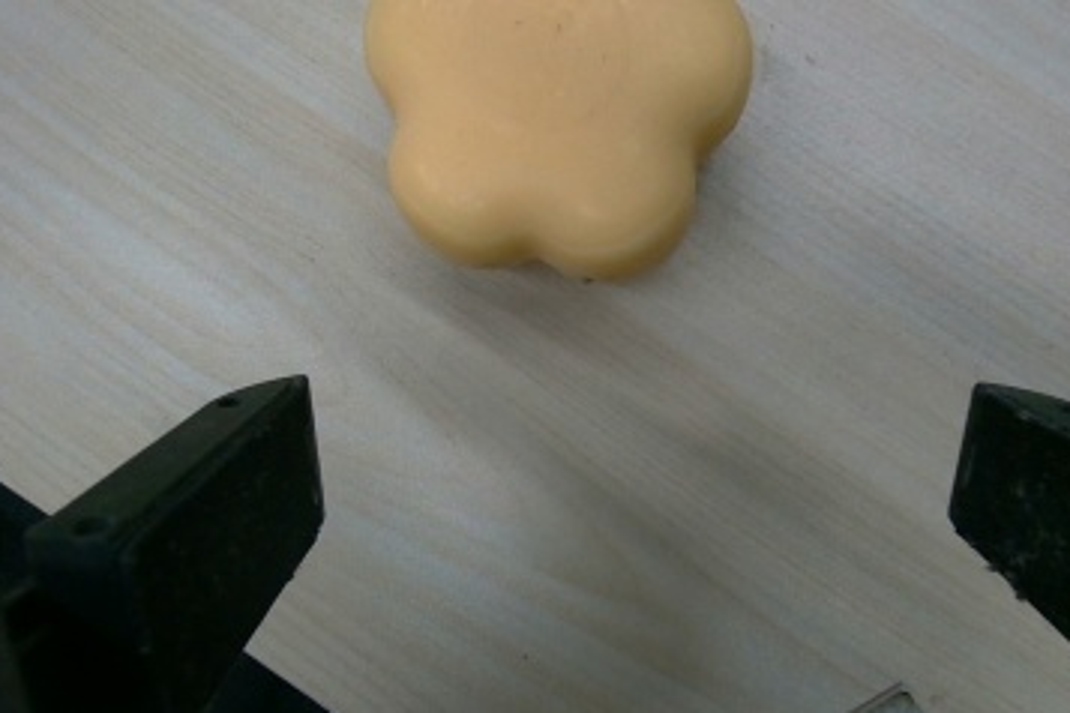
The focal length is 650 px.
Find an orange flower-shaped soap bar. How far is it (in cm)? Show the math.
Location: (567, 100)
Edge pixels: (397, 139), (720, 139)
Apparent span = 720 − 397 = 323 px
Real span ≈ 5.5 cm
Depth = focal length × real span / apparent span = 650 × 5.5 / 323 = 11.1 cm
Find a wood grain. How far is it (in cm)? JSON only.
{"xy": [639, 462], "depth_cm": 14.0}
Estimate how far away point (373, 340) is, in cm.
14.1
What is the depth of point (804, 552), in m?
0.139
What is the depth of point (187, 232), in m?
0.142
